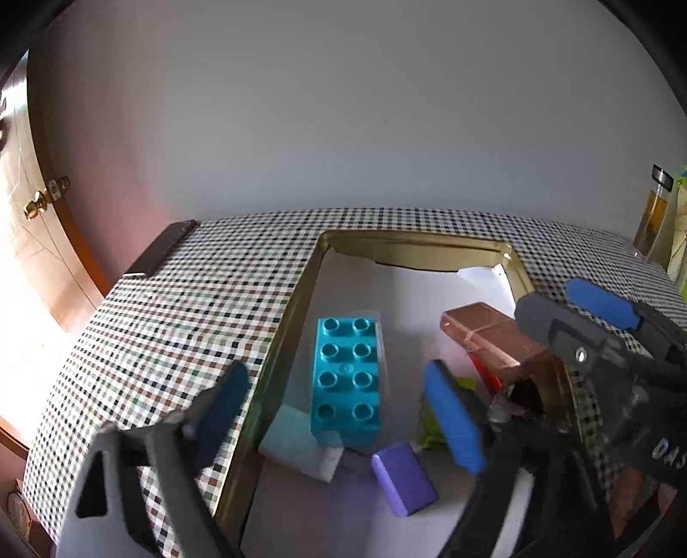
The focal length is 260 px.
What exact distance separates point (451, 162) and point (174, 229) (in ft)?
1.580

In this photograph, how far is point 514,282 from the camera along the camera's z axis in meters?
0.201

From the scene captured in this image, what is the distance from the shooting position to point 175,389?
7.24 inches

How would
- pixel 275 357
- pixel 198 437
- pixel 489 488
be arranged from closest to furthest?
1. pixel 489 488
2. pixel 198 437
3. pixel 275 357

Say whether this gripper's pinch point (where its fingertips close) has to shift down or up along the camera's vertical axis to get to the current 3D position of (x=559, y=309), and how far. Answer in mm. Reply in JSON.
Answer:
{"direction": "up", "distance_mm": 29}

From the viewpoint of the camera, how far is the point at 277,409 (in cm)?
15.3

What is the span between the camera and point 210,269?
1.012 ft

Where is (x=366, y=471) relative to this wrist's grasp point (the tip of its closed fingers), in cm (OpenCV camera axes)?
(1.9, 7.2, 0.0)

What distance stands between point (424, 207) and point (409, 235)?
0.185m

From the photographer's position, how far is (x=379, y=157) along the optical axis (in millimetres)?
347

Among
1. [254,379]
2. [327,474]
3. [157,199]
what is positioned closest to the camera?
[327,474]

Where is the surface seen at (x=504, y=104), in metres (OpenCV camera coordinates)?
(0.246, -0.274, 0.247)

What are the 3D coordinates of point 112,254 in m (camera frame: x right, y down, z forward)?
(-0.647, -0.111, 0.549)

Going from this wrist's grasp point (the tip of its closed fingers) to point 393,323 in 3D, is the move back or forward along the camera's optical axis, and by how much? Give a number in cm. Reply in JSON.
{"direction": "forward", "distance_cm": 8.2}

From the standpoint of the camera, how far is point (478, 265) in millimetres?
240

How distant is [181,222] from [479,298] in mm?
489

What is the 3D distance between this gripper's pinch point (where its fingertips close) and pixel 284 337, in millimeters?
52

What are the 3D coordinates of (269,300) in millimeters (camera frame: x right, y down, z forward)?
(-66, 8, 256)

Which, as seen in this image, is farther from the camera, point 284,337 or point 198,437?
point 284,337

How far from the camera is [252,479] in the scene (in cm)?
12.0

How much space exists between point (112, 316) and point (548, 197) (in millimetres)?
707

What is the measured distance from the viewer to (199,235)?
386 mm

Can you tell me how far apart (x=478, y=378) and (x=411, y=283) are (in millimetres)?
113

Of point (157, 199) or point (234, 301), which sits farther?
point (157, 199)

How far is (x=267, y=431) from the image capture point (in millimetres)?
132

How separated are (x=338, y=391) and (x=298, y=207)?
0.367 meters

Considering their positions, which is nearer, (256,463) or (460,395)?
(460,395)
